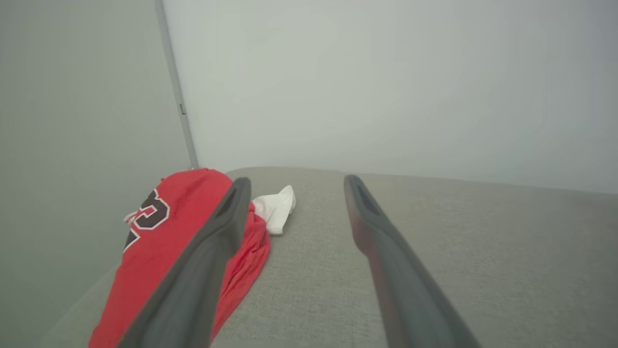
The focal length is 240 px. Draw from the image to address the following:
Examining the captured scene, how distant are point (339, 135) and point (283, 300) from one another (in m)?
0.531

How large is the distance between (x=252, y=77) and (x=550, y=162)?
862 mm

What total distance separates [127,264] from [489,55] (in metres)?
0.808

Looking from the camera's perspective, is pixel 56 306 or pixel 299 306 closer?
pixel 299 306

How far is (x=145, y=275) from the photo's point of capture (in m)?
0.267

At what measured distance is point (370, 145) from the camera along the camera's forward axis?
697 millimetres

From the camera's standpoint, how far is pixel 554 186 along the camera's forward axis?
0.619m

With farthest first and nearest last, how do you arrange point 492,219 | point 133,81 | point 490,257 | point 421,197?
point 133,81, point 421,197, point 492,219, point 490,257

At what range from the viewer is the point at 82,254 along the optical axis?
0.520 m

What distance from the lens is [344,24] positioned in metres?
0.595

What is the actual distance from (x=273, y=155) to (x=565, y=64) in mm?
799

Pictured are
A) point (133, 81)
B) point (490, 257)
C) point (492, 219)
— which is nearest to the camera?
point (490, 257)

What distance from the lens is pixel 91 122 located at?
0.518 m

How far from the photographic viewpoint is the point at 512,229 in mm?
326

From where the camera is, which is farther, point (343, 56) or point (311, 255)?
point (343, 56)

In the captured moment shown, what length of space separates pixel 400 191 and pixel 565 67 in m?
0.526

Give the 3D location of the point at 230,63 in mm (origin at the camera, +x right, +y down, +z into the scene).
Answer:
(-229, -305, 699)

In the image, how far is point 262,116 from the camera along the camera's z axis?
0.742m

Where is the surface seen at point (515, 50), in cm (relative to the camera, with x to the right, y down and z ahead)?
(49.5, -27.2, 53.2)

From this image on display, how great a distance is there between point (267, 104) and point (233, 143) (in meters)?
0.190

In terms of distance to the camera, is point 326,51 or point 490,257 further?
point 326,51

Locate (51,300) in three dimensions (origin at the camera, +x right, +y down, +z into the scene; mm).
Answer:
(-536, 284, 457)

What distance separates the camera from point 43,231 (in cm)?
44.4
